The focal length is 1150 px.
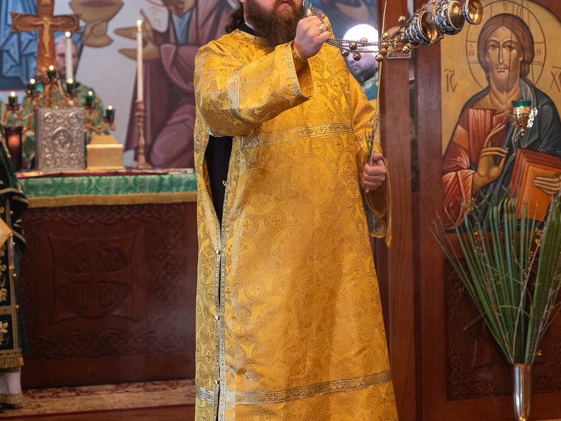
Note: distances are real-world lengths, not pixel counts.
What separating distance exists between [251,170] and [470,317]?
188 cm

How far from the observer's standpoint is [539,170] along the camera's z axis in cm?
519

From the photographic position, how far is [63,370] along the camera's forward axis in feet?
20.6

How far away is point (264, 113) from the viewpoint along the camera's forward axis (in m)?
3.27

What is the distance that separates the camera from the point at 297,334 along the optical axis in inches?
142

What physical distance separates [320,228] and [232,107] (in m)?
0.54

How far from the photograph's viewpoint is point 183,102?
9.09 m

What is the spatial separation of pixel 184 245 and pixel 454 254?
1.88 meters

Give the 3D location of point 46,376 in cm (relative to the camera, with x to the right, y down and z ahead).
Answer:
(-127, 90, 627)

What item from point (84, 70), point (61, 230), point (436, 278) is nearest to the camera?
point (436, 278)

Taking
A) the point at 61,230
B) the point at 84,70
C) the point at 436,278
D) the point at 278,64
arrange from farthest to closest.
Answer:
the point at 84,70
the point at 61,230
the point at 436,278
the point at 278,64

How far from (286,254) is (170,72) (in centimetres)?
569

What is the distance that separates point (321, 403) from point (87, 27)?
5.91 m

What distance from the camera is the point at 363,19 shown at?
960cm

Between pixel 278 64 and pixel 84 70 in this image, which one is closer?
pixel 278 64

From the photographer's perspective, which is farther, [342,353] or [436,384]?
[436,384]

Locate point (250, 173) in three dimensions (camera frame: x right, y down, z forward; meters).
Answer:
(-0.09, -0.12, 3.62)

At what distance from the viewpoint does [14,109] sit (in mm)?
7126

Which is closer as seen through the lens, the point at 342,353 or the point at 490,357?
the point at 342,353

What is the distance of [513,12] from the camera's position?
16.8 feet

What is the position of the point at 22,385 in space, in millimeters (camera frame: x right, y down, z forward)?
(-1398, 950, 6261)

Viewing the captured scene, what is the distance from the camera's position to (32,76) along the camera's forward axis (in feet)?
27.1

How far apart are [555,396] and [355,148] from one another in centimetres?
204
